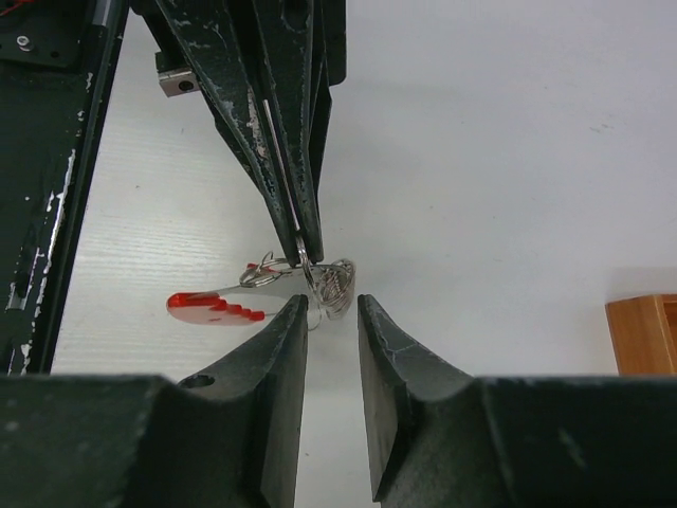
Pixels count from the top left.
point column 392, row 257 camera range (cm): 33.0
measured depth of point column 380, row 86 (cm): 37.3
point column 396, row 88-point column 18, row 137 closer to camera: point column 18, row 137
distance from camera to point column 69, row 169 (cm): 30.3
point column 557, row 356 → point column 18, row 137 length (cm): 44.8
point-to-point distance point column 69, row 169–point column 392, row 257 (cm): 25.3
